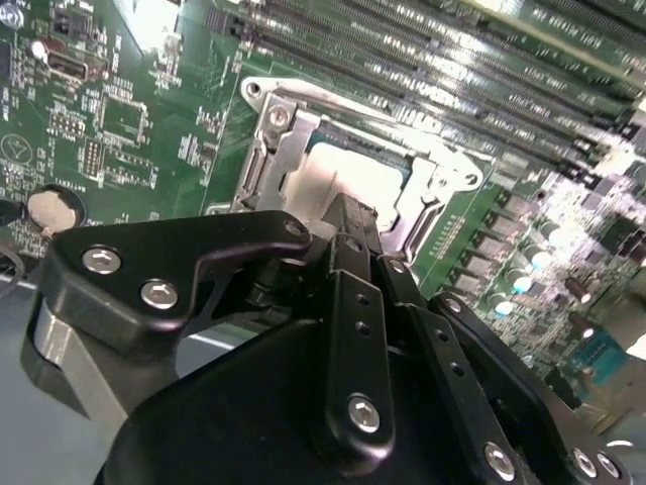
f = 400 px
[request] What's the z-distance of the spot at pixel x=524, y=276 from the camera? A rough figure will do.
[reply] About 0.18 m.
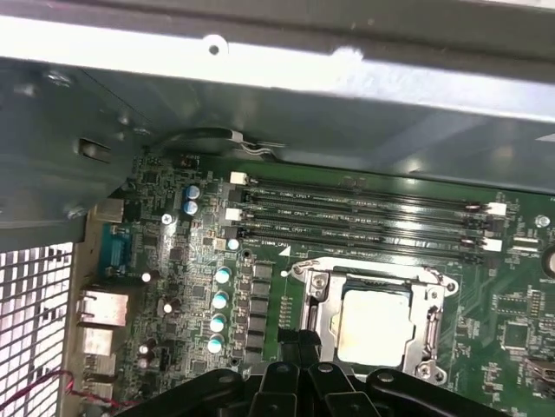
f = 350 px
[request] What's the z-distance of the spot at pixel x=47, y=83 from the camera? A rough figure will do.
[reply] About 0.10 m.
